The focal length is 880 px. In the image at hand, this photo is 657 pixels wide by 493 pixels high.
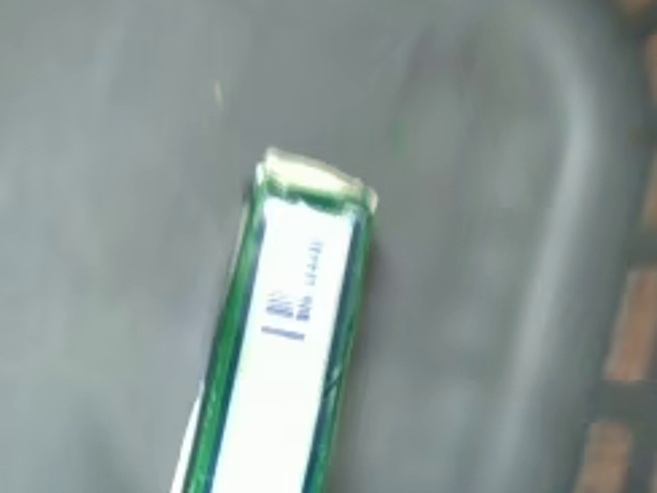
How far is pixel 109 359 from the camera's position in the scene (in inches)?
7.99

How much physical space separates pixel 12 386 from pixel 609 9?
0.17 metres

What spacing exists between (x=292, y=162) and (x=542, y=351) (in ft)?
0.25

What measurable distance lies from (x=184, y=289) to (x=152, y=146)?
0.115ft

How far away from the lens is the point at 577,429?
210 mm

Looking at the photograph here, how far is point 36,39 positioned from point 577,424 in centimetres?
15.7

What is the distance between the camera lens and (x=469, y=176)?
0.725 feet

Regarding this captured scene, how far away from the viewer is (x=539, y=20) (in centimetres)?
21.8

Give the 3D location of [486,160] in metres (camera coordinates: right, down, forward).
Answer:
(0.039, -0.022, 0.222)

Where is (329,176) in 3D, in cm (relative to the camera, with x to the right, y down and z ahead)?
(0.0, -1.7, 21.4)

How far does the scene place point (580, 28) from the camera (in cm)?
21.6

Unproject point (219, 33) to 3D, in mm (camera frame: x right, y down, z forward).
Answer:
(-27, -53, 212)

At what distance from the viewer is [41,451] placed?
19.9cm

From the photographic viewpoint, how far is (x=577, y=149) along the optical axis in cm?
21.9

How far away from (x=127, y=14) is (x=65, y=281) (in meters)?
0.07

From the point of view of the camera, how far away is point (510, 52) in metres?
0.22

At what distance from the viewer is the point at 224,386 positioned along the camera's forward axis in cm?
19.3

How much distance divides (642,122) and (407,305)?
0.235ft
